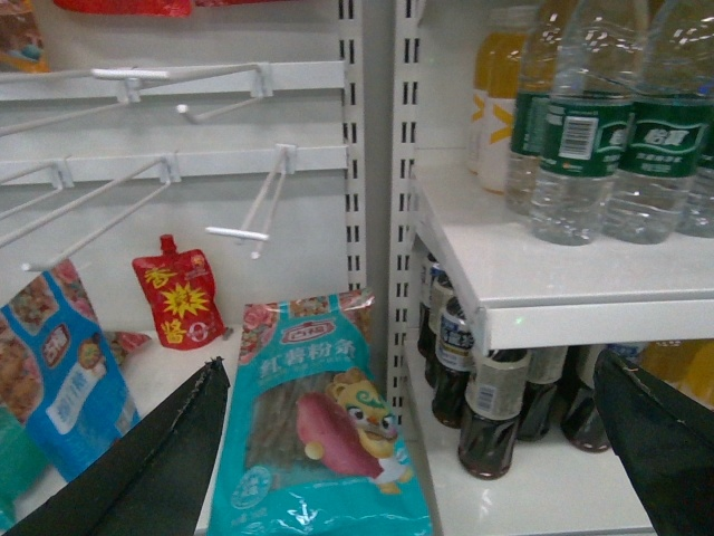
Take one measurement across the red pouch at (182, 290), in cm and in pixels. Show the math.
Real span ~ 9.1 cm
Edge pixels: (150, 302), (213, 280)
Span in pixels = sqrt((213 - 150)**2 + (302 - 280)**2) = 67 px
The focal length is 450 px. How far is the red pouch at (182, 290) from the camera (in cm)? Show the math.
Depth = focal length * real span / span in pixels = 450 * 9.1 / 67 = 61.1 cm
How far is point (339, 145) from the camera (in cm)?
58.4
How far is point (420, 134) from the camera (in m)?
0.604
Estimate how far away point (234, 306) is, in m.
0.701
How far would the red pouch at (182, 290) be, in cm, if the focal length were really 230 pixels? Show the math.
Depth = focal length * real span / span in pixels = 230 * 9.1 / 67 = 31.2 cm
